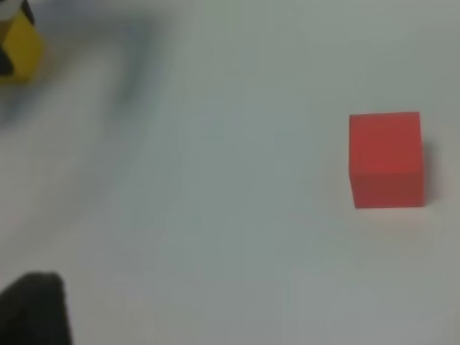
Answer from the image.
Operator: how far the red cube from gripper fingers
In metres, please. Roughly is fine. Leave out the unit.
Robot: 0.26
